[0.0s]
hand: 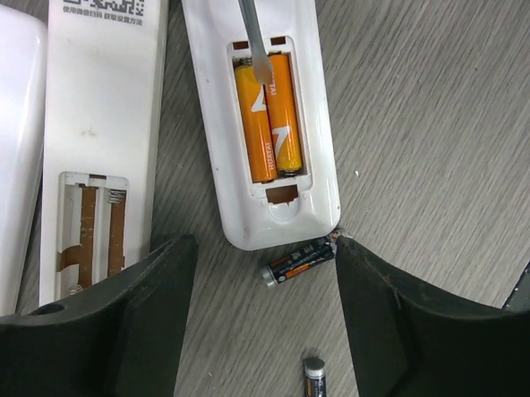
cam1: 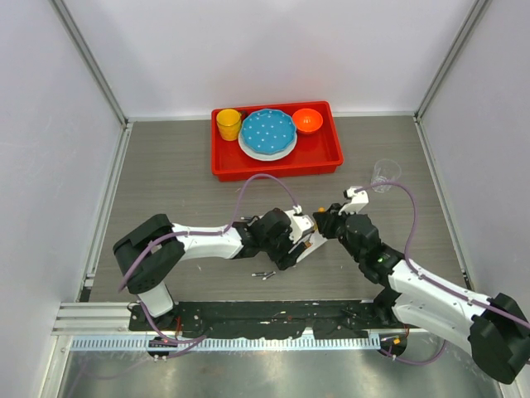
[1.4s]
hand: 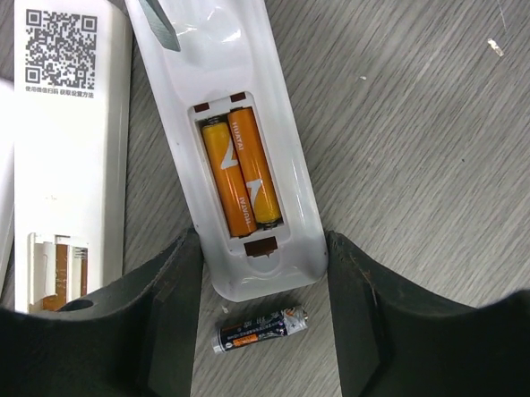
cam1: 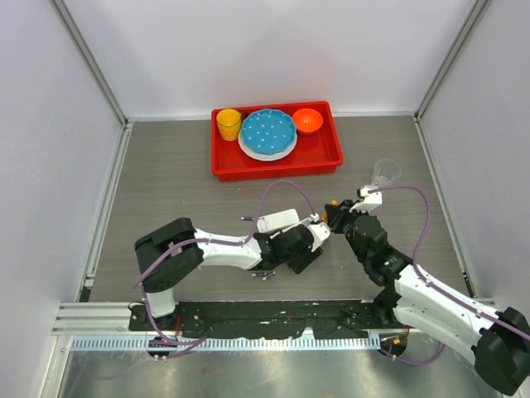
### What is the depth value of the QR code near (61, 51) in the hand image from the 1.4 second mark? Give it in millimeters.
Roughly 125 mm from the viewpoint.

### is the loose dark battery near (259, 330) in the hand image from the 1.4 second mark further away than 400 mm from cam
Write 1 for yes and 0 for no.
0

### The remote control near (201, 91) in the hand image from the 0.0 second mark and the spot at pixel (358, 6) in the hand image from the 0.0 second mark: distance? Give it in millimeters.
77 mm or so.

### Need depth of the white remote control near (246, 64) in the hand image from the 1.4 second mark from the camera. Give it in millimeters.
The depth is 123 mm.

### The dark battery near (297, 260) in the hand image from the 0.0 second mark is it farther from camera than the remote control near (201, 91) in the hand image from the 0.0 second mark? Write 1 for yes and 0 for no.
1

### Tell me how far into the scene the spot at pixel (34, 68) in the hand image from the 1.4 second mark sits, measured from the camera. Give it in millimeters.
Maybe 126 mm.

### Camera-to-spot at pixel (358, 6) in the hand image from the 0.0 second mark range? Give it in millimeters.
Somewhere near 146 mm.

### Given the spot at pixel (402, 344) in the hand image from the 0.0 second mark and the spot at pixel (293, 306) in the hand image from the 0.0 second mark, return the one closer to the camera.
The spot at pixel (402, 344) in the hand image from the 0.0 second mark, it seems.

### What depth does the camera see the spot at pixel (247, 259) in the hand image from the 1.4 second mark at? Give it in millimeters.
Maybe 135 mm.

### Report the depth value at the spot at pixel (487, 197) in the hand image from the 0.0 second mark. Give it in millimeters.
Depth: 168 mm.

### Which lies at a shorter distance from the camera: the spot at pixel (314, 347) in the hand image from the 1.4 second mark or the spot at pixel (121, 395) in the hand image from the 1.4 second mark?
It's the spot at pixel (121, 395) in the hand image from the 1.4 second mark.

